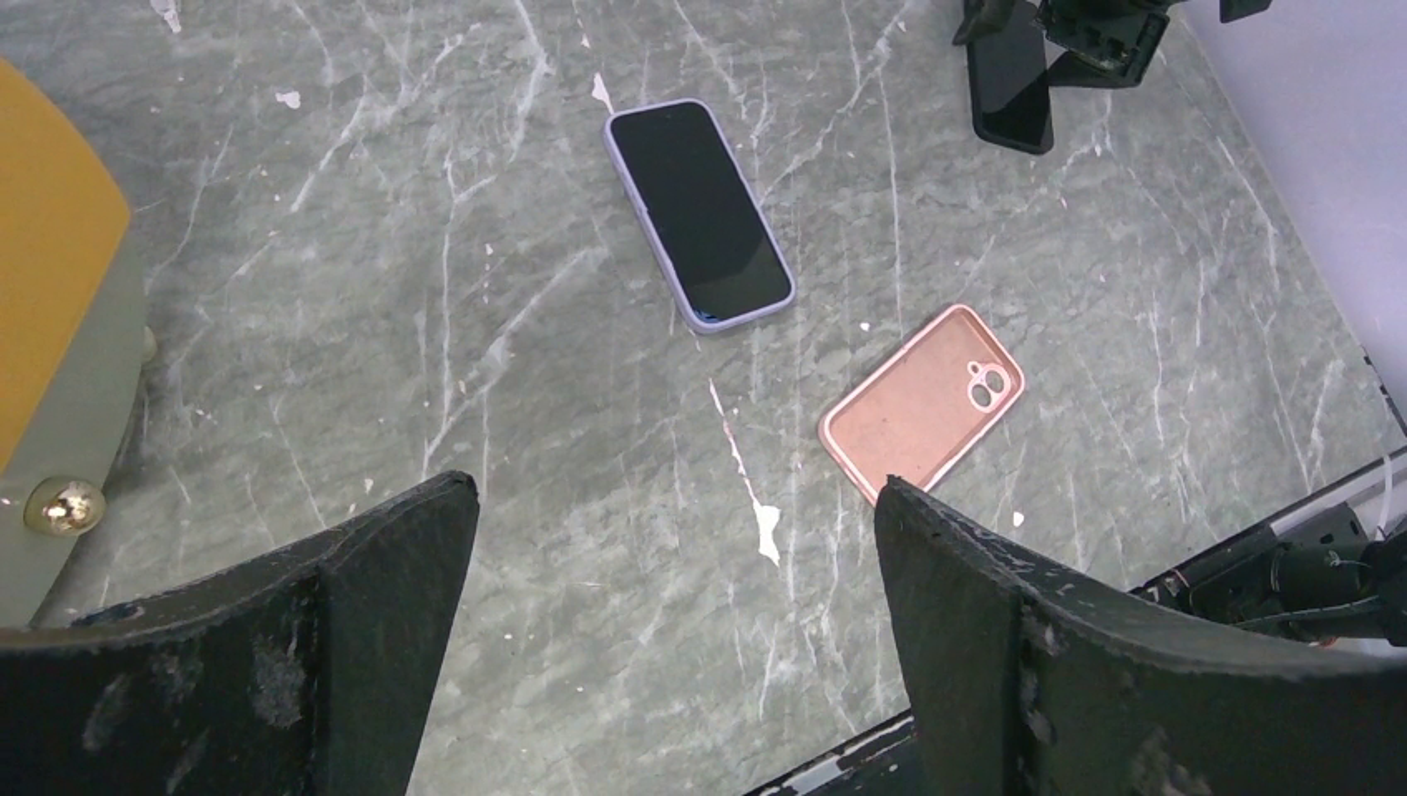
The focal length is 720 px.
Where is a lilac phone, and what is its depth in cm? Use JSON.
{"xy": [697, 214], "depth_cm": 44.0}
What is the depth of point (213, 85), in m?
0.383
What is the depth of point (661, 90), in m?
0.472
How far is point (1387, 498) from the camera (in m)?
0.582
